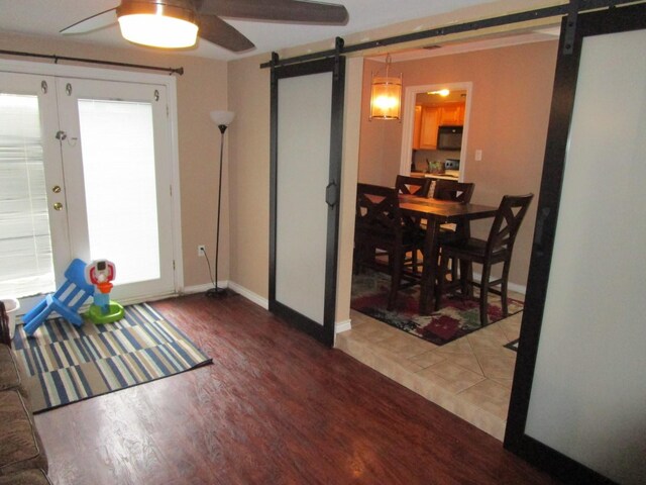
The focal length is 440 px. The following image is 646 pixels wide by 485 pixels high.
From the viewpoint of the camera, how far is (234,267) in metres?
4.44

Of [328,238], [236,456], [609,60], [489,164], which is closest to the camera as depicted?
[609,60]

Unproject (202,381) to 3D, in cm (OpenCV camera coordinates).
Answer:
(-76, 87, 278)

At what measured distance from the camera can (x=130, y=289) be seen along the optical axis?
399 centimetres

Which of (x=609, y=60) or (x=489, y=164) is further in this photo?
(x=489, y=164)

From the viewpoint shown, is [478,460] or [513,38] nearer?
[478,460]

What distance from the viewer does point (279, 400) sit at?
8.52 ft

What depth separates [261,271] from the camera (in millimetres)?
4008

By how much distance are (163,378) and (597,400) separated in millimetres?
2380

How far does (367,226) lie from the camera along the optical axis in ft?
12.3

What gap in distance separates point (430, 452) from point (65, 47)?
376 cm

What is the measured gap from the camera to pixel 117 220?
3.80 metres

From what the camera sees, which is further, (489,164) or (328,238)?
(489,164)

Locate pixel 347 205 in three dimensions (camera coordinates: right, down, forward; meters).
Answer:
(0.17, -0.26, 3.09)

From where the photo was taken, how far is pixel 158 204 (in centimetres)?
397

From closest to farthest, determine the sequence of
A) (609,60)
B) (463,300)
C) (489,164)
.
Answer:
(609,60)
(463,300)
(489,164)

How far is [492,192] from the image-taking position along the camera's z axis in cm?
450

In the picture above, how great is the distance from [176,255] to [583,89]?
3476 millimetres

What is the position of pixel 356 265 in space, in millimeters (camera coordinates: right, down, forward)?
(359, 241, 4695)

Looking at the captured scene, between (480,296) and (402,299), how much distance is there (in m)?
0.78

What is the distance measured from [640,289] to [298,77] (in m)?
2.51

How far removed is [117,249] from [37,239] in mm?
594

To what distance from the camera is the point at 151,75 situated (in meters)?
3.76
